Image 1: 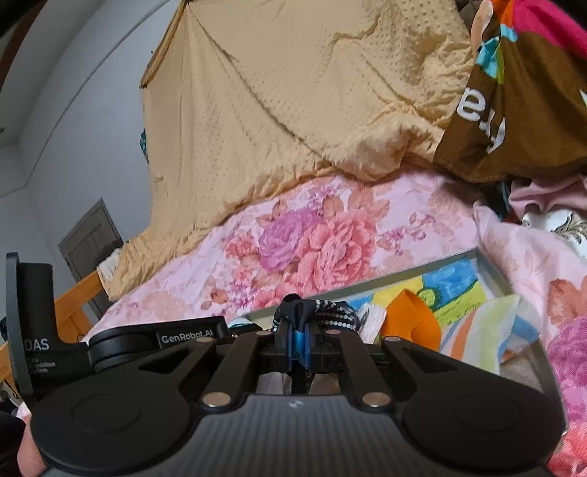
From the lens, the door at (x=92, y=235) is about 1459 mm away.
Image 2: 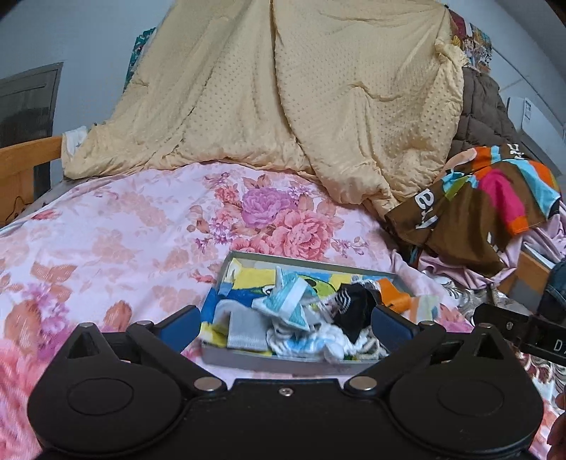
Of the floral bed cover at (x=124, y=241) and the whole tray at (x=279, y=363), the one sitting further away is the floral bed cover.
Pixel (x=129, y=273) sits 327 mm from the camera.
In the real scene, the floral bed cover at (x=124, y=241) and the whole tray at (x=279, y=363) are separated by 300 mm, point to point.
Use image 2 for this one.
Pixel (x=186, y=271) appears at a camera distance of 415 mm.
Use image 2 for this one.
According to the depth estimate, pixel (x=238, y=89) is 732 mm from the camera.
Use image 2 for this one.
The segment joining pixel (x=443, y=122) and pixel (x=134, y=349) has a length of 857 mm.
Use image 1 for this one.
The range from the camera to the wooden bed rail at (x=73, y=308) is 519 mm.
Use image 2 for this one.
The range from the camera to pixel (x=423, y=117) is 660 mm.
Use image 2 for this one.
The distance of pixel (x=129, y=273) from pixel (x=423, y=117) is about 835 mm.
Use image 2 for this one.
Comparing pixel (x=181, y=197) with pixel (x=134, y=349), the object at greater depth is pixel (x=181, y=197).
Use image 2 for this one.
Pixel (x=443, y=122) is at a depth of 627 mm.
